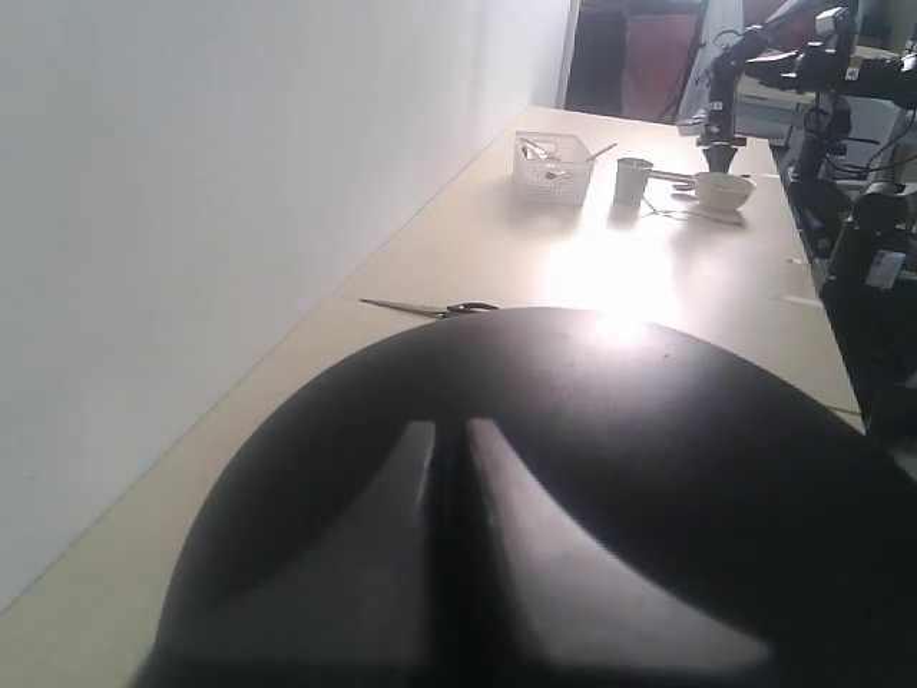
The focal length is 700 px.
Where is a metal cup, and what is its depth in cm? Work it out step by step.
Location: (634, 178)
Edge pixels: (624, 207), (636, 158)
Span in pixels = sqrt((636 - 624)^2 + (207 - 158)^2) = 50 px
Real span ≈ 8.7 cm
Distance from the camera = focal length * real span / span in pixels = 700 * 8.7 / 50 = 121.8 cm
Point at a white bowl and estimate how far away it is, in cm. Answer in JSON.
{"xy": [719, 191], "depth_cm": 124.0}
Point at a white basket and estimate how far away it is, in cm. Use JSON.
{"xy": [555, 164], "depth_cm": 121.8}
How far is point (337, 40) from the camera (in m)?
0.756
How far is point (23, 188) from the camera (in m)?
0.431
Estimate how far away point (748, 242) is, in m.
1.127
